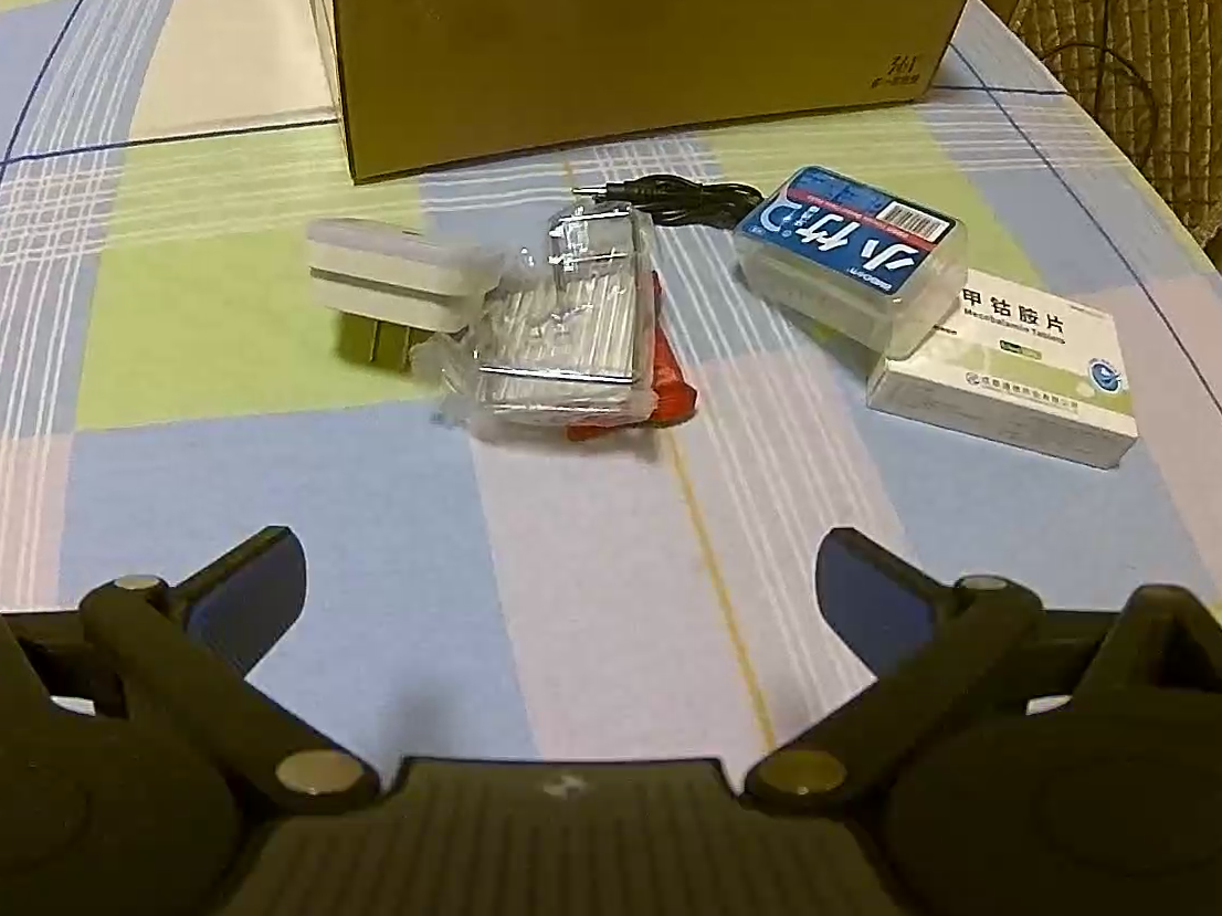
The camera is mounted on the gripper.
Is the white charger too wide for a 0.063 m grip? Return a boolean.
false
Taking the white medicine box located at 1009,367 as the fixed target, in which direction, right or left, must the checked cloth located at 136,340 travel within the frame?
right
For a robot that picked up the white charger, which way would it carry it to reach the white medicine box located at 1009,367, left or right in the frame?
right
